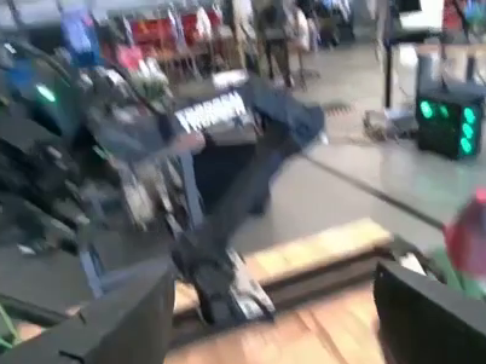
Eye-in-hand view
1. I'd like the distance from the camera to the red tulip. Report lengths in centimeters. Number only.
22
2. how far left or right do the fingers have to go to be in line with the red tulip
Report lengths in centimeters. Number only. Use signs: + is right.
13
